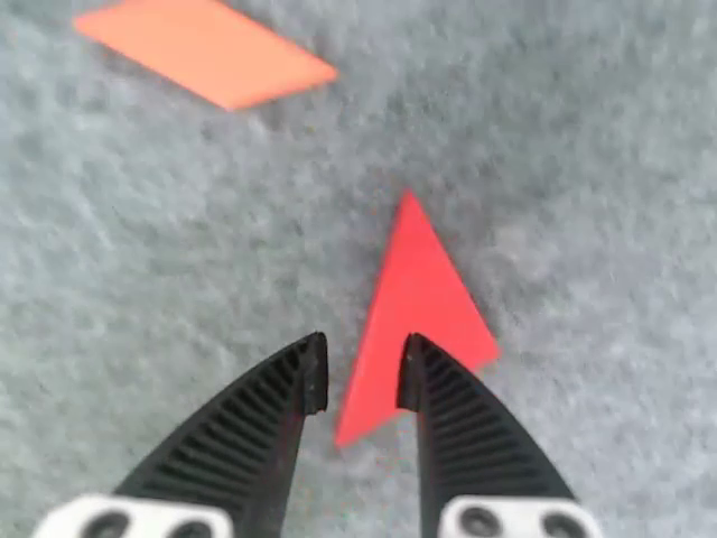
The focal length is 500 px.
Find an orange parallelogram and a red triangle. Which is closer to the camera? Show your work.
Orange parallelogram: at (203, 50), depth ≈ 14.4 cm
Red triangle: at (420, 291), depth ≈ 17.6 cm
Comparison: 14.4 < 17.6
Answer: orange parallelogram
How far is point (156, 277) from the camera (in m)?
0.169
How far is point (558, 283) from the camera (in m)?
0.185
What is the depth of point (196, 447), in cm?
8.8
